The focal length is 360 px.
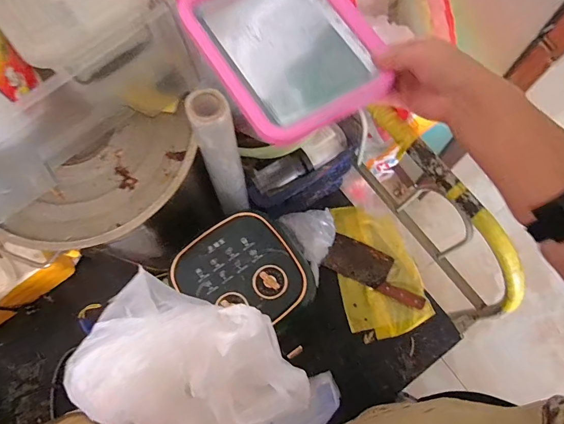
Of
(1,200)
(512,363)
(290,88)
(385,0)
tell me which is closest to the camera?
(290,88)

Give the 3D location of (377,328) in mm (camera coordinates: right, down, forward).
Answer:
(249, 304, 911)

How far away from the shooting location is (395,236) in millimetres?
992

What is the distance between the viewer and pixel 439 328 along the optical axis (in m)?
0.909

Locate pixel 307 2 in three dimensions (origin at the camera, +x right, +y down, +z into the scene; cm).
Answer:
(3.1, -24.3, 46.1)

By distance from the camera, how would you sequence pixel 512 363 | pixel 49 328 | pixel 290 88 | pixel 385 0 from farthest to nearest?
pixel 512 363, pixel 49 328, pixel 385 0, pixel 290 88

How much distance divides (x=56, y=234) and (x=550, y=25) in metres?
0.931

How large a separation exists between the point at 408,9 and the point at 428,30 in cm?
8.7

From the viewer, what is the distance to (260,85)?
42.3cm

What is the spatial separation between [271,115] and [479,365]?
1452 mm

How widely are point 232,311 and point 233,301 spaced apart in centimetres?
32.2

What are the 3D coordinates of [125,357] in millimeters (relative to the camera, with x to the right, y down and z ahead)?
(-134, 125, 303)

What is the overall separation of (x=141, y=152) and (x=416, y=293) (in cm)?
71.9

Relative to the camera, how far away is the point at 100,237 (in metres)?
0.569

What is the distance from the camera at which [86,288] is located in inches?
40.37

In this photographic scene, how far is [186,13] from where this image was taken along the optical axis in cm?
43.8

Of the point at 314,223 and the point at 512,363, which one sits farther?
the point at 512,363

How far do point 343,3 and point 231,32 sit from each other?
0.434 feet

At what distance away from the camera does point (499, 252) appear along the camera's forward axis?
0.691 meters

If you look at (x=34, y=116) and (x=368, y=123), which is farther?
(x=368, y=123)

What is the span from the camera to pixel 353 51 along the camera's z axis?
0.433 m

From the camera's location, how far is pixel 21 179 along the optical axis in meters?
0.583

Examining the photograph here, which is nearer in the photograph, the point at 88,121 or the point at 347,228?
the point at 88,121
